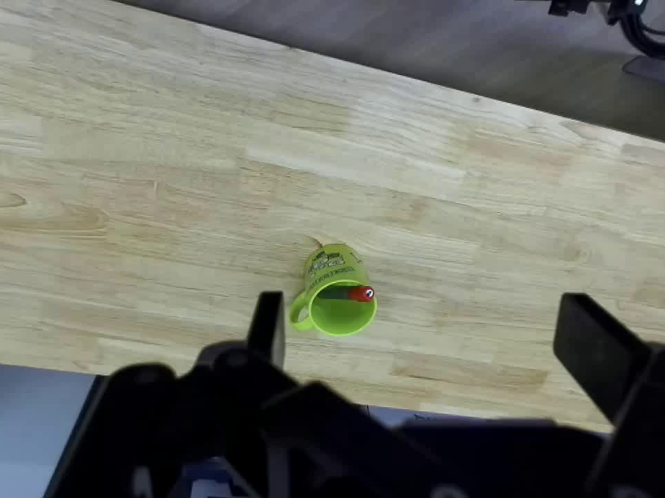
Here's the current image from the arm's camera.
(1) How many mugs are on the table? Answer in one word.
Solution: One
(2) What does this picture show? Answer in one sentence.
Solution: A green mug with a red-tipped marker inside it sits on a light wooden table, seen from above a black gripper.
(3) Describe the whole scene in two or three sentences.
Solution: A light wooden tabletop fills most of the view, with a lime green mug holding a red-ended marker on it. Dark gripper parts reach in from the bottom and right edges. Beyond the far edge of the table is a grey floor, with some black equipment and a cable in the top right corner.
(4) For my depth test, please say which of the table at pixel 505,241 and the marker at pixel 355,292 is the farther object.
Solution: Farther: the table
(5) Compared with the surface at 409,170, is the surface at 379,402 farther from the camera? Reply YES or NO.
Solution: YES.
